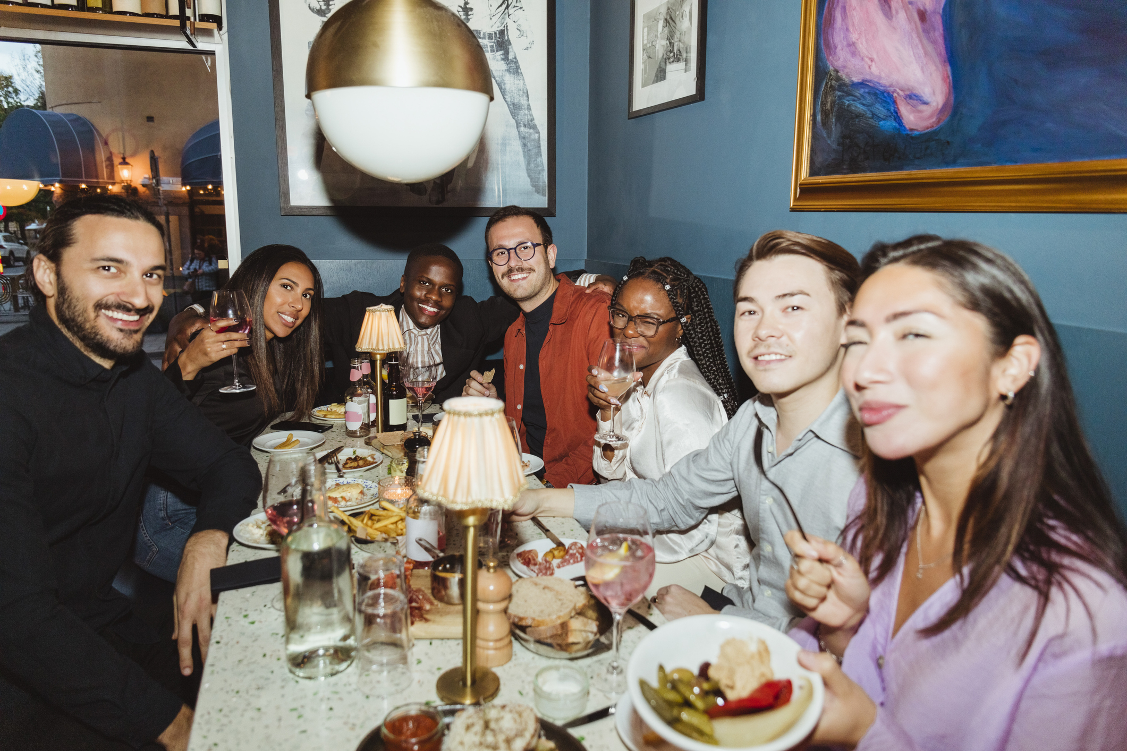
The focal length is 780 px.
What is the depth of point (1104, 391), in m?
1.099
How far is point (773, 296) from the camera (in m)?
1.131
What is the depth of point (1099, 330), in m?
1.099
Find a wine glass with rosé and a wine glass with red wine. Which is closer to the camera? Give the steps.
Wine glass with rosé: pixel (619, 573), depth ~ 81.4 cm
Wine glass with red wine: pixel (285, 495), depth ~ 104.2 cm
Compare the depths: 81.4 < 104.2
Answer: wine glass with rosé
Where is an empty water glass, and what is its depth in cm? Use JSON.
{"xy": [384, 642], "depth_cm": 86.0}
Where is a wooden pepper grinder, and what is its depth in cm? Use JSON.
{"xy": [494, 616], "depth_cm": 85.1}
